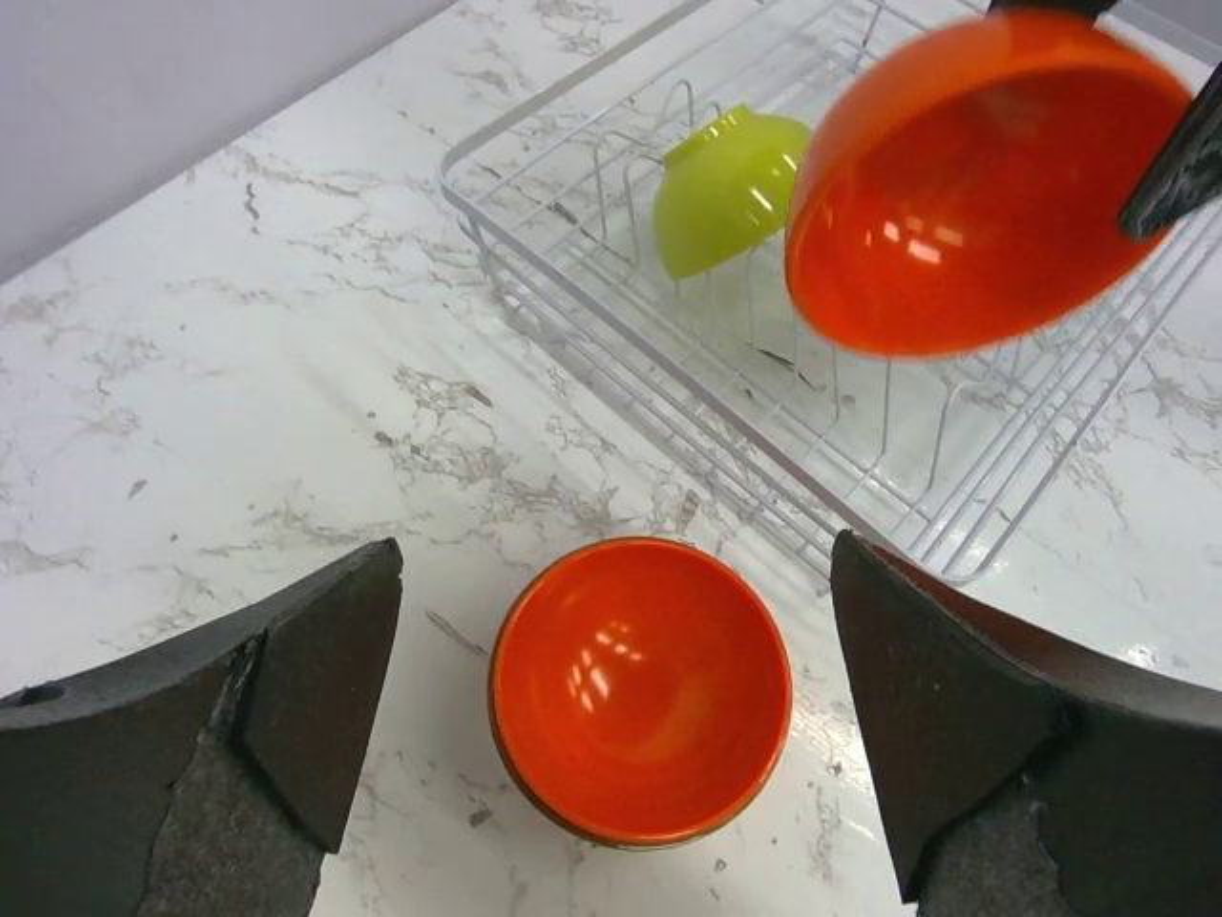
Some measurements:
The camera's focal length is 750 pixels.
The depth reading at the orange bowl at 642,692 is 300 mm.
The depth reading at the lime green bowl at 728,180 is 377 mm.
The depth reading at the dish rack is 434 mm.
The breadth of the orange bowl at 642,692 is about 113 mm.
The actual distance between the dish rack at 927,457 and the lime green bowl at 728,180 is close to 195 mm.
